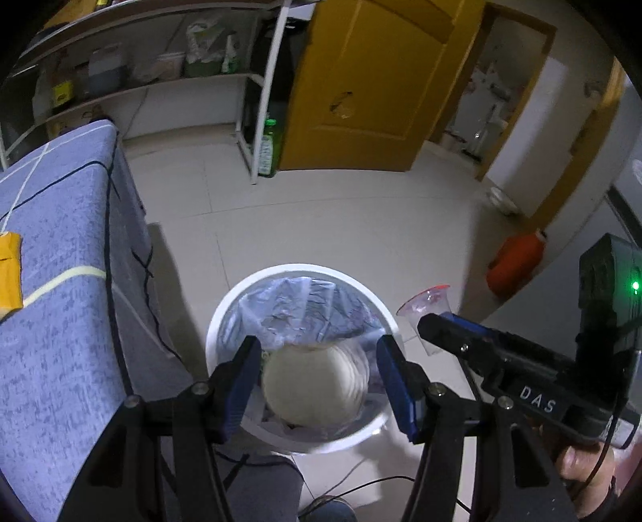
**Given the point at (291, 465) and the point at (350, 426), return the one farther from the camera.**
the point at (350, 426)

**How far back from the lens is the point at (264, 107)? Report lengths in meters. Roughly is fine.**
0.63 m

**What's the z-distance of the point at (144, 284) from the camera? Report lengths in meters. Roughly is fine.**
0.28 m

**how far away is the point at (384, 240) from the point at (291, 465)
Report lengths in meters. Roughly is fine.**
0.78 m

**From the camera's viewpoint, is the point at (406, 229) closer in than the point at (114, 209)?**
nope

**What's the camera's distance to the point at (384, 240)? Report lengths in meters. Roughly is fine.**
0.85 m

